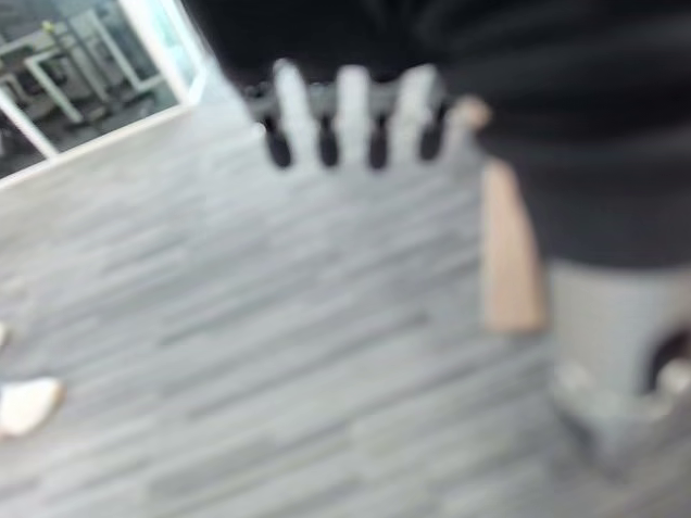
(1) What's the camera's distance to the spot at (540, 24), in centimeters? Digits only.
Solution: 7.8
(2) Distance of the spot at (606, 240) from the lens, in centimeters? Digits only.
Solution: 11.4
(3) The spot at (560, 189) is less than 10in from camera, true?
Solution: yes
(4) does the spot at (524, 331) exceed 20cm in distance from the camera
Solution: yes
